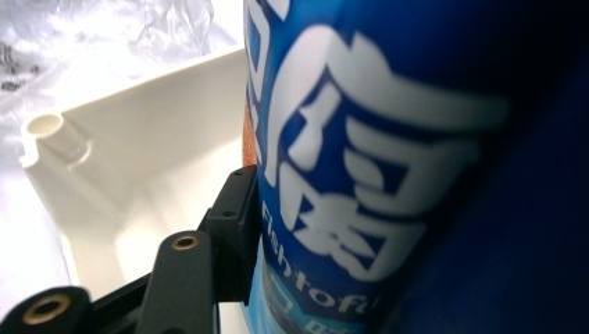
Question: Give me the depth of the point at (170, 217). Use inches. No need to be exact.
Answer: Roughly 8 in.

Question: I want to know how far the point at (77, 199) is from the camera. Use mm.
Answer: Roughly 173 mm.

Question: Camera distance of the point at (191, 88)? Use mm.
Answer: Roughly 197 mm.

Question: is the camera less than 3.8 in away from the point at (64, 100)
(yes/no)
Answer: No.

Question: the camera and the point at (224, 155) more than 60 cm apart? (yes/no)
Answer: No.

